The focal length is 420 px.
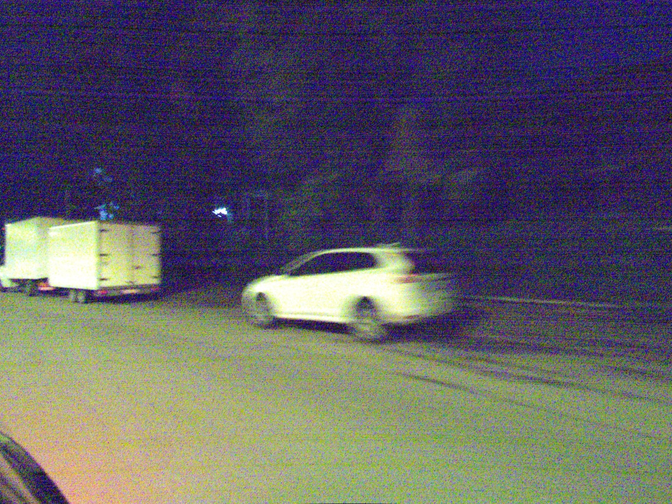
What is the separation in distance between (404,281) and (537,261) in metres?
4.58

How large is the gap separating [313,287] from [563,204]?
11.9 metres

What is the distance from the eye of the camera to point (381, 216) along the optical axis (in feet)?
43.5

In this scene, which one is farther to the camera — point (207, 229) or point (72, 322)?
point (207, 229)

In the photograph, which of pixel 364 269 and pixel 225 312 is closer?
pixel 364 269

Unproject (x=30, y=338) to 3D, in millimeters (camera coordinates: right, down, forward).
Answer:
(-5938, 1637, 8437)

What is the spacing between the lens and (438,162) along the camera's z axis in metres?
11.0

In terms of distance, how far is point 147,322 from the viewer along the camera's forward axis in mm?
10341

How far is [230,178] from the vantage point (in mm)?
20346

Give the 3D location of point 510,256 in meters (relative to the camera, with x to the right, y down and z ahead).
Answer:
(4.21, 0.11, 9.91)

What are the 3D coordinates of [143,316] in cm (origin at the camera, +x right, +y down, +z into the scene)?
(-520, 169, 1157)

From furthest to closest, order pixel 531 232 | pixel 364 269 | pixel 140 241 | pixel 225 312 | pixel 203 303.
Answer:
pixel 140 241, pixel 203 303, pixel 225 312, pixel 531 232, pixel 364 269

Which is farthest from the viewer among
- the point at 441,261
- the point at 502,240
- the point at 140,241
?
the point at 140,241

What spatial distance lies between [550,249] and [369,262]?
15.1ft

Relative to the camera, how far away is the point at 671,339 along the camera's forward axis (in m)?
6.26

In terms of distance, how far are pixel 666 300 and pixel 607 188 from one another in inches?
305

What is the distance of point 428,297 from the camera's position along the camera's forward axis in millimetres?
7080

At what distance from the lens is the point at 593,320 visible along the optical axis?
7.98 m

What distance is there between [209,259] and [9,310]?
27.2 ft

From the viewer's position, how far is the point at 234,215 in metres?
24.0

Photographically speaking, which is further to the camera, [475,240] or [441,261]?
[475,240]

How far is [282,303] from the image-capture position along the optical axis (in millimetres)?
8537

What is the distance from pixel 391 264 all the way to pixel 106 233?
11.1m
